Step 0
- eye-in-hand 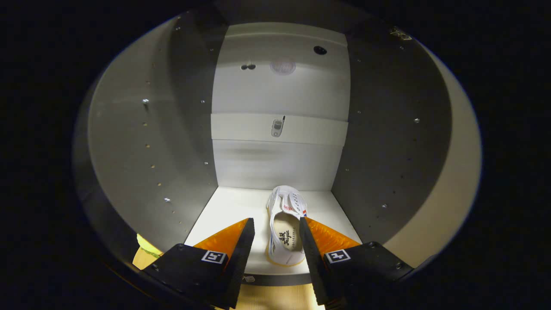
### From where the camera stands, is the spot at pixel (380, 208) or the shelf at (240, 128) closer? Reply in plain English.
It looks like the spot at pixel (380, 208) is nearer.

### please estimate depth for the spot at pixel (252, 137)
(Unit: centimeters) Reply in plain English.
Roughly 33.1 cm.

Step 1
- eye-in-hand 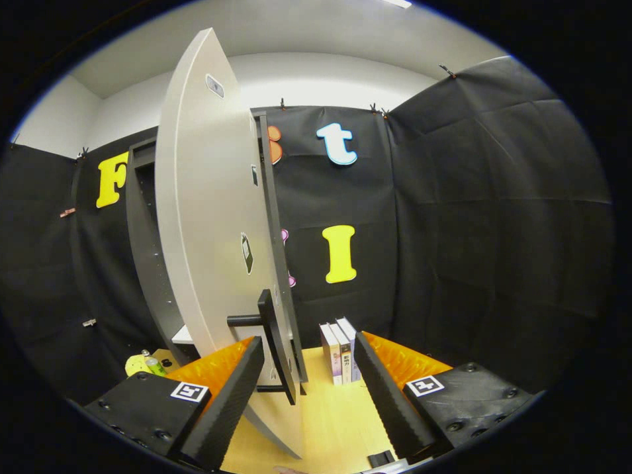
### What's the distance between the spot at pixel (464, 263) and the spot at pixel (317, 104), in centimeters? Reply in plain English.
112.9 cm or so.

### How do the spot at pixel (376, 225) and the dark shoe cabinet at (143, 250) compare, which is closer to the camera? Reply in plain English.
Pretty sure it's the dark shoe cabinet at (143, 250).

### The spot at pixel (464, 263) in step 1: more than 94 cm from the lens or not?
no

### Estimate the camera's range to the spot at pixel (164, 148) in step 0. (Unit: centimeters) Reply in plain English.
About 15.4 cm.

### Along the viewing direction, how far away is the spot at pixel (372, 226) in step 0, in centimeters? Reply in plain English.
About 18.6 cm from the camera.

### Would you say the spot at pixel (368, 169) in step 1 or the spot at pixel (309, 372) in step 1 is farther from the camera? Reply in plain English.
Looks like the spot at pixel (368, 169) in step 1.

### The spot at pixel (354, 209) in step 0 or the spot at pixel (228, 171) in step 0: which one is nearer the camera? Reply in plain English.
The spot at pixel (354, 209) in step 0, it seems.

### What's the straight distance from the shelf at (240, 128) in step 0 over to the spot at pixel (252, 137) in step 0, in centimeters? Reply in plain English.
Somewhere around 3.8 cm.

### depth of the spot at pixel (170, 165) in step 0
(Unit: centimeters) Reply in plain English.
Looks like 17.1 cm.

